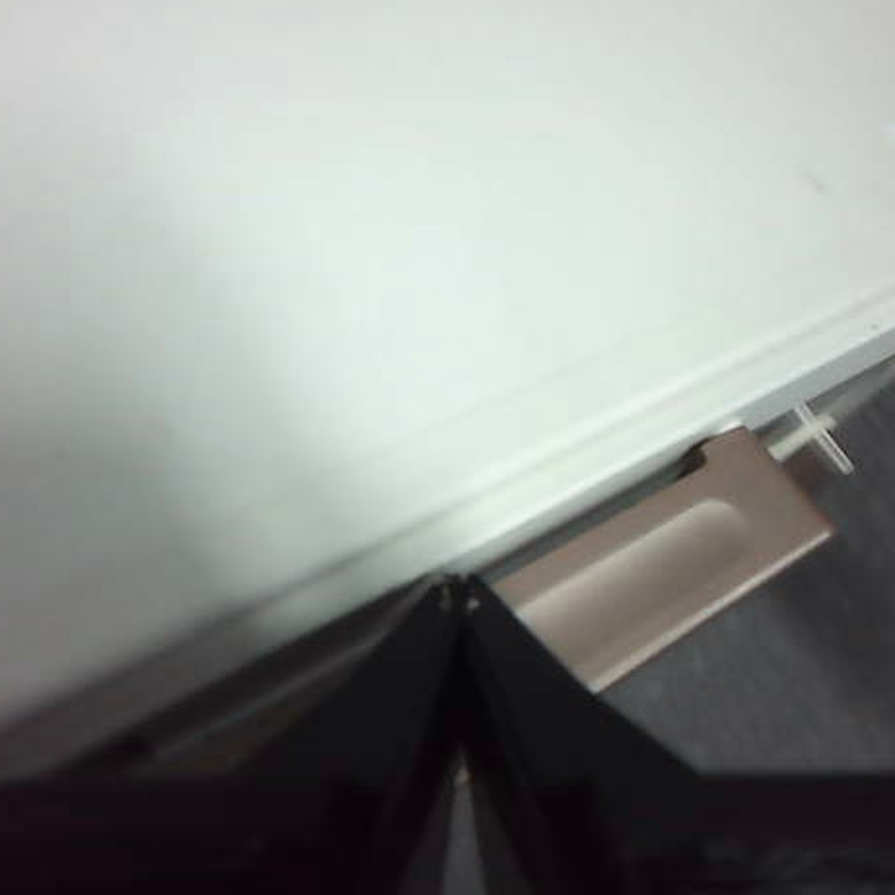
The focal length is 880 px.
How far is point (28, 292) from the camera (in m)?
0.139
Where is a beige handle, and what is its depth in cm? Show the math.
Pixel: (678, 565)
Opposite edges: (629, 507), (703, 619)
Apparent size = √((703 - 629)² + (619 - 507)²) = 134 px
Real size ≈ 2.2 cm
Distance = focal length × real size / apparent size = 880 × 2.2 / 134 = 14.4 cm
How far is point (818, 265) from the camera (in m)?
0.183
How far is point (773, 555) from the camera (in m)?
0.156
